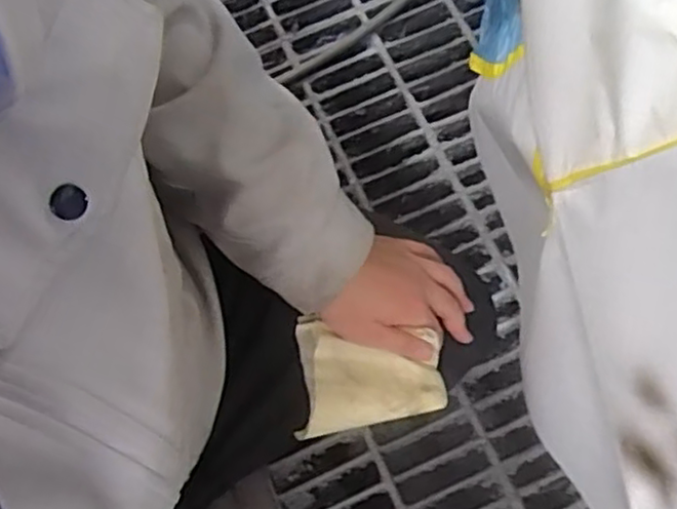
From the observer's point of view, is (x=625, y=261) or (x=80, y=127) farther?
(x=625, y=261)

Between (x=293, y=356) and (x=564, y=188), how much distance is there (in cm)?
25.9

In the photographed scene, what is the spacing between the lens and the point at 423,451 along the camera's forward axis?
2.829 feet

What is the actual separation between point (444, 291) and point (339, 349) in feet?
0.376

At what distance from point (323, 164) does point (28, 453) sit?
1.068 ft

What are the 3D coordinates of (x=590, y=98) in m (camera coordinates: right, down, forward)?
(0.148, -0.092, 0.410)

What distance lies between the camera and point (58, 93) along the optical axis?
25.4 cm

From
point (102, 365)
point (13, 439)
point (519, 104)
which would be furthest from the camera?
point (519, 104)

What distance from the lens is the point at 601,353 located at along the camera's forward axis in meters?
0.446

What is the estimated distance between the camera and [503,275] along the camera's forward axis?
3.030 feet

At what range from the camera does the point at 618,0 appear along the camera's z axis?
0.362 m

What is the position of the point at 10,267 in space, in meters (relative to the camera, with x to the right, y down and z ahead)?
(-0.119, 0.005, 0.254)

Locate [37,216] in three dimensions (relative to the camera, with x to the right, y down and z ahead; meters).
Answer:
(-0.113, -0.014, 0.262)

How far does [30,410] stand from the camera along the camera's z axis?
0.266 meters

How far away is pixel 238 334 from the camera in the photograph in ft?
1.869

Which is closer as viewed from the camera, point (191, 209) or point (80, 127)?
point (80, 127)

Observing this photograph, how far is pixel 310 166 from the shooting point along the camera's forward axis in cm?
52.9

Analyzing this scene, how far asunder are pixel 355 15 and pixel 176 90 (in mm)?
615

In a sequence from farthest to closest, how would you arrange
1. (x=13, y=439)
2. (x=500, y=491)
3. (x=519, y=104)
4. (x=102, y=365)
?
(x=500, y=491) > (x=519, y=104) > (x=102, y=365) > (x=13, y=439)

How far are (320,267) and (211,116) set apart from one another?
0.148m

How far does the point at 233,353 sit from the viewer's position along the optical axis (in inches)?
22.27

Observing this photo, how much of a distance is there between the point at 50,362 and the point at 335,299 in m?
0.321

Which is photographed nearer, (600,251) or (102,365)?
(102,365)
